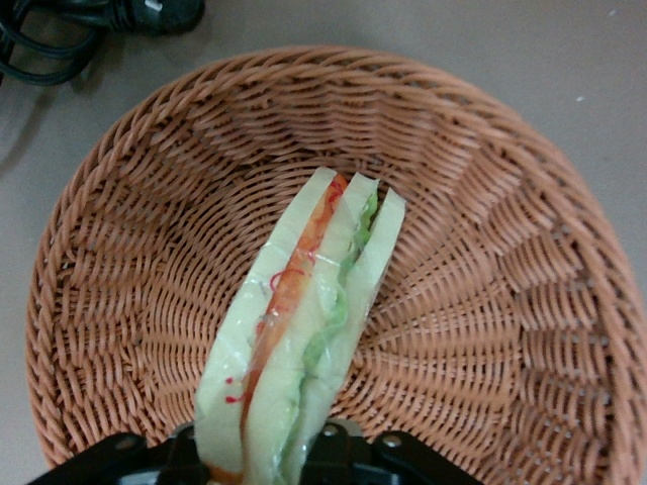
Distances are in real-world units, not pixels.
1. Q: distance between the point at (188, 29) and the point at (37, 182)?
145mm
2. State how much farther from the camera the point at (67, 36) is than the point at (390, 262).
42mm
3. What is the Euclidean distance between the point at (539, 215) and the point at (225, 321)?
137mm
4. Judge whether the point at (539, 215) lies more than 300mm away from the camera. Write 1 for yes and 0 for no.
0
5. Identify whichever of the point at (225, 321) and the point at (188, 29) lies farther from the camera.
the point at (188, 29)
